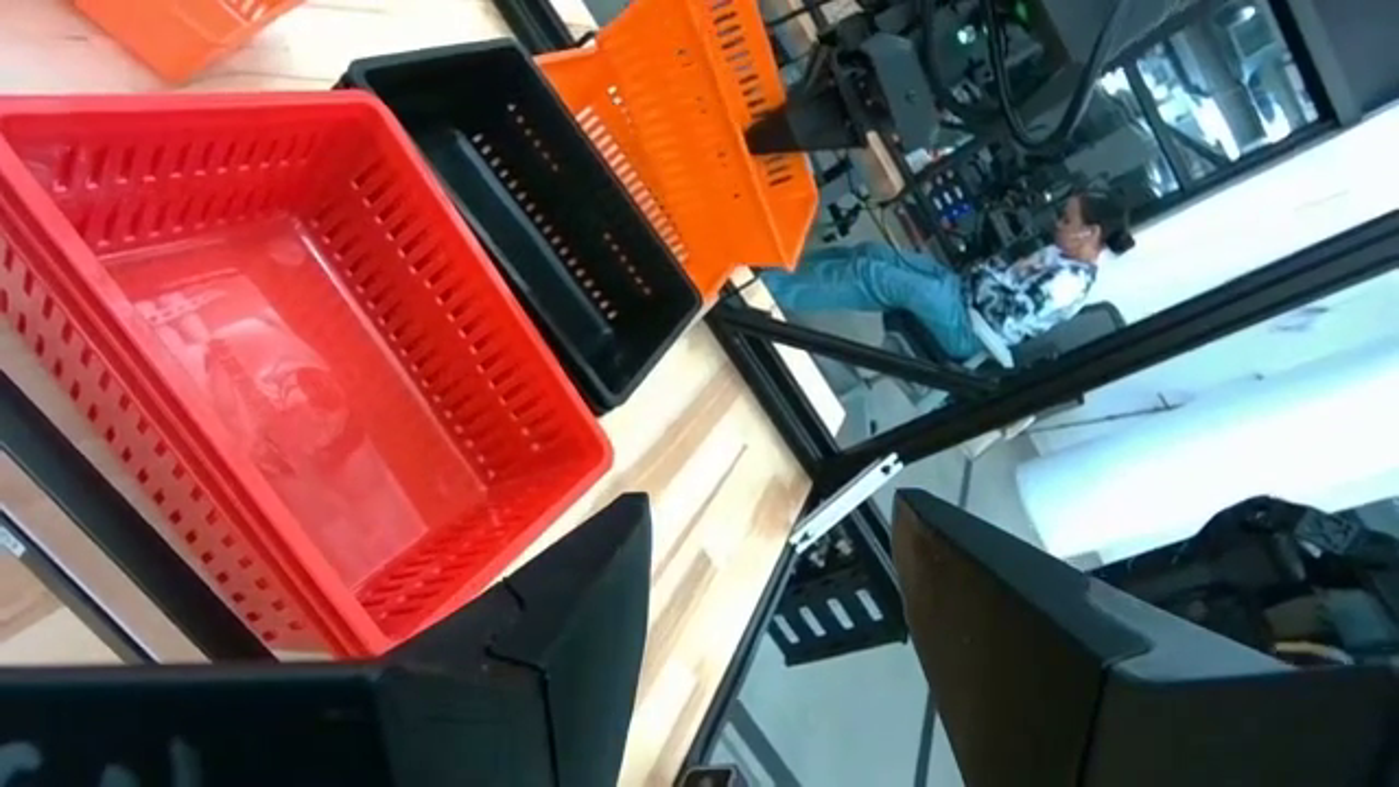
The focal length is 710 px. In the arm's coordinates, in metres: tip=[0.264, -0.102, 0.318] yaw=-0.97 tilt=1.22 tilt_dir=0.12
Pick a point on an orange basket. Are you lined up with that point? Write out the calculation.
Orange basket: pixel (672, 86)
Spot straight below the gripper: (66, 767)
Error right in the image ~ 0.080 m
Error up in the image ~ 0.352 m
Image right, in the arm's axes = (cos(yaw), sin(yaw)) = (cos(-0.97), sin(-0.97)) = (0.565, -0.825)
Image up, in the arm's axes = (-sin(yaw), cos(yaw)) = (0.825, 0.565)
Move = error right * image right + error up * image up = 0.080 * (0.565, -0.825) + 0.352 * (0.825, 0.565) = (0.336, 0.133) m
New position = tip + move = (0.264, -0.102) + (0.336, 0.133) = (0.600, 0.031) m
Distance to move = sqrt(0.336**2 + 0.133**2) = 0.361 m
Lined up (within 0.02 m)? 0.361 >= 0.02, so no
